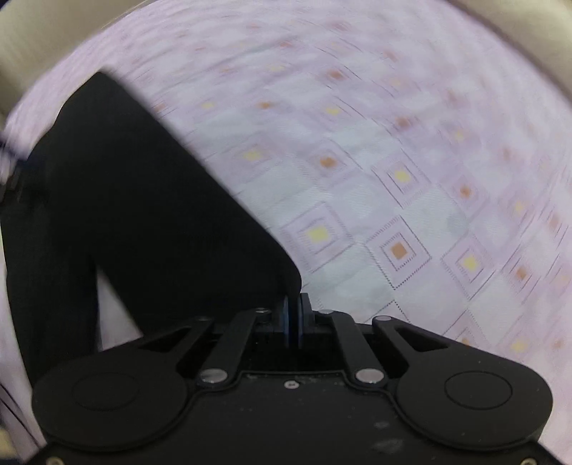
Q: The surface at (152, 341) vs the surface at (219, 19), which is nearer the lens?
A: The surface at (152, 341).
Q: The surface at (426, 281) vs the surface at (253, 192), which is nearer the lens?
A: The surface at (426, 281).
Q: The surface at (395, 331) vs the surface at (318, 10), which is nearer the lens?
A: The surface at (395, 331).
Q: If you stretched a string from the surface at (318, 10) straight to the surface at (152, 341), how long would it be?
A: 38.7 cm.
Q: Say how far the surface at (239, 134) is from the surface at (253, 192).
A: 5.7 cm.
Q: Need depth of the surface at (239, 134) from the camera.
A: 20.3 cm.
